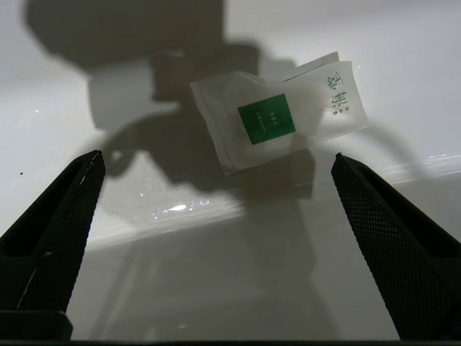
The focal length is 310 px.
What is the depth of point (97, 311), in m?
0.199
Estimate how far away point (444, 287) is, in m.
0.066
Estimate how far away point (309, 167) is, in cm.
21.9
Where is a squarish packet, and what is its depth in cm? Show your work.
Pixel: (279, 117)
Edge pixels: (208, 128), (355, 85)
Size in pixels = sqrt((355 - 208)**2 + (128 - 85)**2) = 153 px
Actual size ~ 8.9 cm
Depth = focal length * actual size / size in pixels = 310 * 8.9 / 153 = 18.0 cm
